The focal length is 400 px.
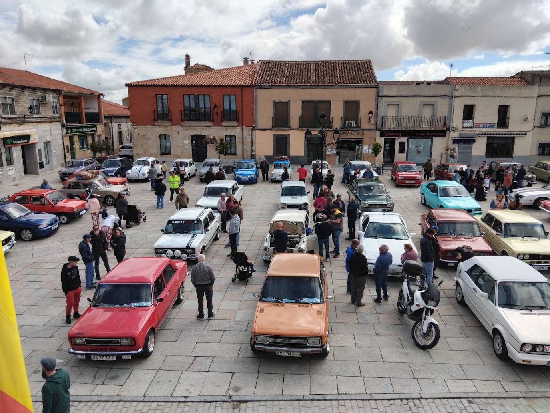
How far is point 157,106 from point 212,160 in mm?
9002

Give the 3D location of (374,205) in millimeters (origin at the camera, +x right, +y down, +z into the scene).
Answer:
(4335, -52, 17453)

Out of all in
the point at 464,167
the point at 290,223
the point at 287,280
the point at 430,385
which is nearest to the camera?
the point at 430,385

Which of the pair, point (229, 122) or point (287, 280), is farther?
point (229, 122)

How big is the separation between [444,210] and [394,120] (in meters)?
20.5

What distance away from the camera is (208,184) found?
19484mm

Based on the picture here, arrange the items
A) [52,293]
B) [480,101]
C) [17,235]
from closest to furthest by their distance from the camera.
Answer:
[52,293]
[17,235]
[480,101]

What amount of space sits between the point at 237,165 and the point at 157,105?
11279 mm

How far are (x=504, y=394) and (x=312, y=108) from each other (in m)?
28.7

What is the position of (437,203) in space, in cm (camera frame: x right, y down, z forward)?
(742, -15, 1833)

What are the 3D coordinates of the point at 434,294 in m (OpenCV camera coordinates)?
(3.22, 1.77, 8.10)

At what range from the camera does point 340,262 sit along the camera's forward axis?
13109mm

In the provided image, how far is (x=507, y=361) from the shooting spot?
7.79 meters

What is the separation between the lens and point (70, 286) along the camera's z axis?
9.16 m

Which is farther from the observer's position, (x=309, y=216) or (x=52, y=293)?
(x=309, y=216)

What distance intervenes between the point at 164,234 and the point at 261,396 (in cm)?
773

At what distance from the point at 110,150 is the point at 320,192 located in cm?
3271

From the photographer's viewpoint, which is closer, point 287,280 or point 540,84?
point 287,280

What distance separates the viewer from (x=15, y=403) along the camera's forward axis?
332cm

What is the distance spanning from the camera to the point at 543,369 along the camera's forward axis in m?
7.57

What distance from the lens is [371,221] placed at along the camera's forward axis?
43.0 feet

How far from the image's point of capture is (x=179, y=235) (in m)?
13.2

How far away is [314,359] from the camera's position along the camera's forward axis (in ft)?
25.9
